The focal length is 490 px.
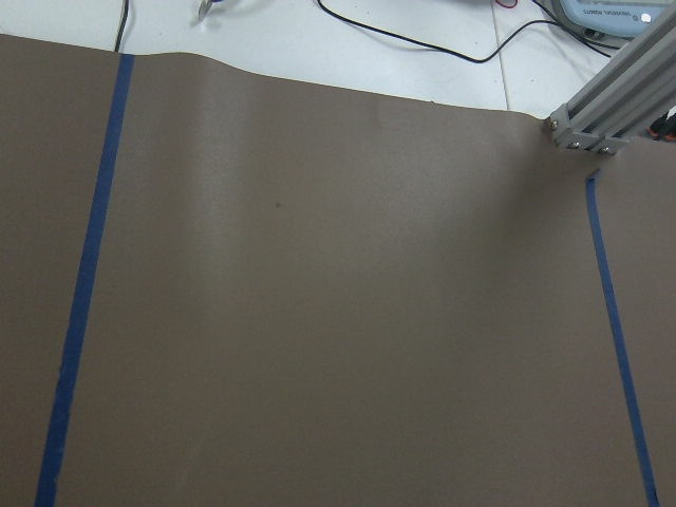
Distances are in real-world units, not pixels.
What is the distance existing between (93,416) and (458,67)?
1.785 ft

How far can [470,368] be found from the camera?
35.3cm

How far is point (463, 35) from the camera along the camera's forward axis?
62.8cm

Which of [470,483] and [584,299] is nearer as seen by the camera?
[470,483]

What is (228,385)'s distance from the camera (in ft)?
1.015

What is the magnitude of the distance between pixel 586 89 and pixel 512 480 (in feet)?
1.026

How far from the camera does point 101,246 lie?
321 millimetres

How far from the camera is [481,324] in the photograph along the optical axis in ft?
1.204

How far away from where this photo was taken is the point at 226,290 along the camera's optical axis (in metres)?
0.330

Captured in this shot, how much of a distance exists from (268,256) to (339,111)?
0.465 ft

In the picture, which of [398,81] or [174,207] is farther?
[398,81]

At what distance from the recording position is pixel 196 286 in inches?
12.85

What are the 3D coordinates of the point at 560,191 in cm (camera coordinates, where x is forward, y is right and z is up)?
(43.2, 19.5, 5.7)

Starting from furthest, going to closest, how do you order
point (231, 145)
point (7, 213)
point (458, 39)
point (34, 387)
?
point (458, 39)
point (231, 145)
point (7, 213)
point (34, 387)

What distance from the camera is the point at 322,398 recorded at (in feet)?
1.051

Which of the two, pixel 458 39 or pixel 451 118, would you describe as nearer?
pixel 451 118

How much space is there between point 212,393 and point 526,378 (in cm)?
22.3

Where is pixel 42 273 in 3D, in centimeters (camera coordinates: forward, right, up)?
(30.6, -18.5, -1.0)

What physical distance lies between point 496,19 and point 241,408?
602 millimetres

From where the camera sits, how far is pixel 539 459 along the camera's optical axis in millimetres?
340

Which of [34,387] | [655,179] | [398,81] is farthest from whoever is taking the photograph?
[398,81]

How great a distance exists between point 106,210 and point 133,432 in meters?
0.145

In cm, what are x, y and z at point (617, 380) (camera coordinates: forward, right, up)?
(37.8, 21.5, -9.6)
